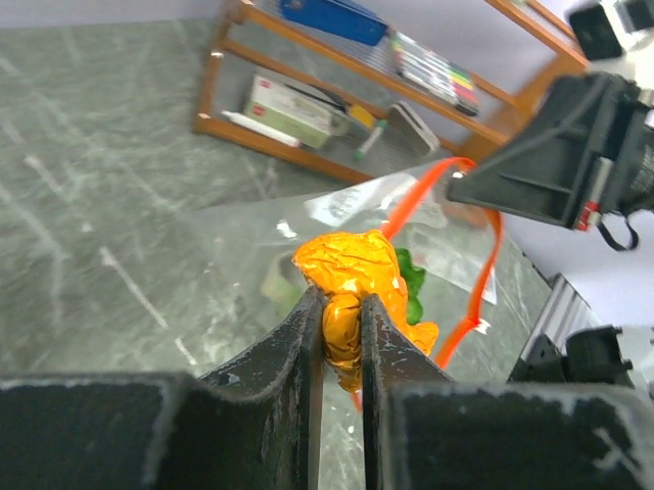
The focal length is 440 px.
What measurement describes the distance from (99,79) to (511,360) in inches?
26.05

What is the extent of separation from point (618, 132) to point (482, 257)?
0.120m

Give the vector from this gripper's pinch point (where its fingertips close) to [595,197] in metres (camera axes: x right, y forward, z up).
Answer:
(0.167, 0.122, 0.049)

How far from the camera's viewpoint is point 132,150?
0.505 metres

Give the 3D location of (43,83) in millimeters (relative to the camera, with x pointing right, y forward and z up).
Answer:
(-300, 493, 172)

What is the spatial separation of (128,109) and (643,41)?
506 millimetres

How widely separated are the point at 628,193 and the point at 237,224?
1.288ft

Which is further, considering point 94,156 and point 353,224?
point 94,156

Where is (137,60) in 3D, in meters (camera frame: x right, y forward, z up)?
(-0.236, 0.572, 0.231)

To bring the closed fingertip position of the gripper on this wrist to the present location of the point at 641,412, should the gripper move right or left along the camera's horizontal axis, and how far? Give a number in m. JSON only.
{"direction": "right", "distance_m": 0.017}

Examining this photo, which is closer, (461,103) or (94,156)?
(94,156)

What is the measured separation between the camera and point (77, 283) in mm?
409

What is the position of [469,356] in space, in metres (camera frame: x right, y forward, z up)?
(0.200, 0.601, -0.157)

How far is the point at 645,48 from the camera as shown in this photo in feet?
0.870

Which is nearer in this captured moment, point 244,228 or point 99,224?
point 99,224

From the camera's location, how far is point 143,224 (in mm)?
469

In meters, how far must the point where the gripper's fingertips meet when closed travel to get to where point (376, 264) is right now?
0.015

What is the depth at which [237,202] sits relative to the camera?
0.540 meters

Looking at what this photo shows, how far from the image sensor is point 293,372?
0.083 metres

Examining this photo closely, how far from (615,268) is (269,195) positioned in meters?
0.644

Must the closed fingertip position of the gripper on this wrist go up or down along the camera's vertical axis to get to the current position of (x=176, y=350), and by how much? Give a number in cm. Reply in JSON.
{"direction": "down", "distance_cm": 8.0}

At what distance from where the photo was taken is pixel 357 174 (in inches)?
25.29

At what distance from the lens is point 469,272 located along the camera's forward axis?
0.990 feet

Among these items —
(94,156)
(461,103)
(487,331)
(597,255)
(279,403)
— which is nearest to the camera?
(279,403)

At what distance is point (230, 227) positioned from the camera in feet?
1.701

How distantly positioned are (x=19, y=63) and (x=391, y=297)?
0.527 meters

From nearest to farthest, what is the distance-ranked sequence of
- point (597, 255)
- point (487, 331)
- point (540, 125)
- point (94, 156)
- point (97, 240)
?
point (540, 125) < point (97, 240) < point (94, 156) < point (487, 331) < point (597, 255)
